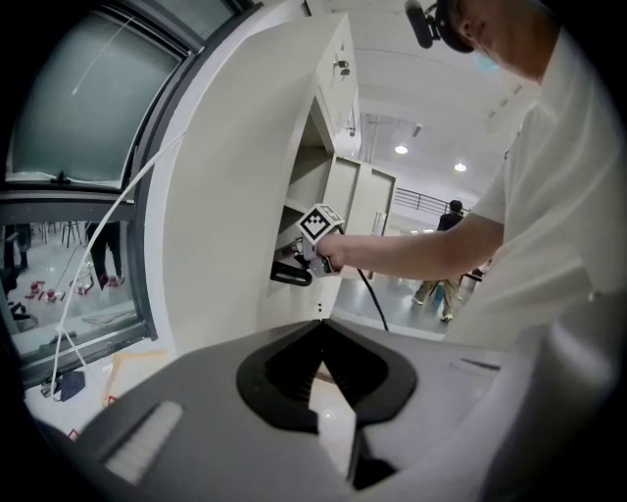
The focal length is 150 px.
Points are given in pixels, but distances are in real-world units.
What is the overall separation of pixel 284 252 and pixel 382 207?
0.389 meters

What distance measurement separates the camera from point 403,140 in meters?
4.030

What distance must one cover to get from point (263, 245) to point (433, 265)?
308mm

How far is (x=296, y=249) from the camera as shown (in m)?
0.353

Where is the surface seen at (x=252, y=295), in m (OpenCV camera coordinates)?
(-0.108, 0.078, 0.235)

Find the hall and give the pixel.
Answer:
[451,221]

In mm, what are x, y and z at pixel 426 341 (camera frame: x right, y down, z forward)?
(63, 52, 64)

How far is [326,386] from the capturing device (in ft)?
2.896

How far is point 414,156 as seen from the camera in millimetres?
4499

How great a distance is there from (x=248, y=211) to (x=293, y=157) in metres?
0.117

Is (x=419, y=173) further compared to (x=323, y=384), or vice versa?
(x=419, y=173)

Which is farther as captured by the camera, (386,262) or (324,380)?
(324,380)

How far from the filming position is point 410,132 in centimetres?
348.6

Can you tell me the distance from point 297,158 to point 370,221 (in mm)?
354

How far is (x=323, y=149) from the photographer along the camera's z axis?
18.09 inches

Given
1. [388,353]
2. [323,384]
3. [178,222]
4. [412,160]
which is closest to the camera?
[388,353]

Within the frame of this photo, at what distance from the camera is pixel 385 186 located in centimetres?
49.1

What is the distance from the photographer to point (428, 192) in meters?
5.127
